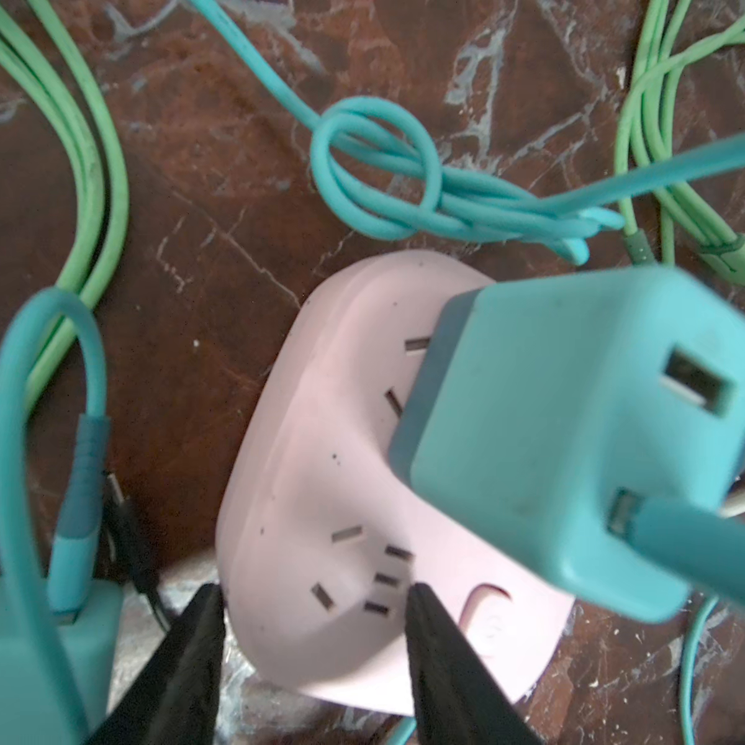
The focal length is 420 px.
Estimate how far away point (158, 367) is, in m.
0.104
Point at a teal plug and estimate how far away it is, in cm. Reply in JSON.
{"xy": [588, 389], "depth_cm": 5.1}
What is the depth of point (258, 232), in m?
0.109
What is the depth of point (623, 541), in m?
0.049
